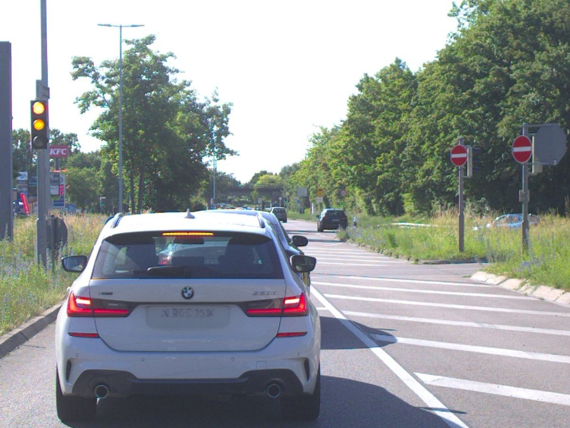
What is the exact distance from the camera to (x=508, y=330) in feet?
65.4

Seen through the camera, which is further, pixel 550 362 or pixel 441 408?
pixel 550 362

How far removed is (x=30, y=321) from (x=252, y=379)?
897 centimetres

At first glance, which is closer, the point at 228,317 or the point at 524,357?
the point at 228,317

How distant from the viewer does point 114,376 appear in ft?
33.5

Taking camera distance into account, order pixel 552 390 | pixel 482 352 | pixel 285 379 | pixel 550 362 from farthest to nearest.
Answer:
pixel 482 352 > pixel 550 362 > pixel 552 390 > pixel 285 379

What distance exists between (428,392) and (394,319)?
8.62m

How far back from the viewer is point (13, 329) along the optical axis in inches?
672

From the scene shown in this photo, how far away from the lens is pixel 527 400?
12771mm

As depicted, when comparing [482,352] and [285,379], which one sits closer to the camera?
[285,379]

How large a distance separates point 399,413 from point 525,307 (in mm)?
13290

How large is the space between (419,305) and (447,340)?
6860 millimetres

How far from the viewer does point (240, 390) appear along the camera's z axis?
10.2 m

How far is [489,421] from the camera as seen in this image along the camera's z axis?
1160 centimetres

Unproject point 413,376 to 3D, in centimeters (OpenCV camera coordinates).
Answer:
(114, 144, 1436)

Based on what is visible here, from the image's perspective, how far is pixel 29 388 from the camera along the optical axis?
43.7ft

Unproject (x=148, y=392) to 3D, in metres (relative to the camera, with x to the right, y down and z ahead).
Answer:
(-0.88, 1.14, 10.33)

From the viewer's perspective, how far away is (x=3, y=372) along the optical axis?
14389 millimetres

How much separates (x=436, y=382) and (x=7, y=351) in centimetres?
437

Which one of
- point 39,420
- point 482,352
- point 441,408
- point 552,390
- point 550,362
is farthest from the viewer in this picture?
point 482,352

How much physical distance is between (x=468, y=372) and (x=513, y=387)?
48.1 inches

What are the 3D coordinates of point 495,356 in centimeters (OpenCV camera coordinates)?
(214, 144, 1651)

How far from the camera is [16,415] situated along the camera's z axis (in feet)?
38.1
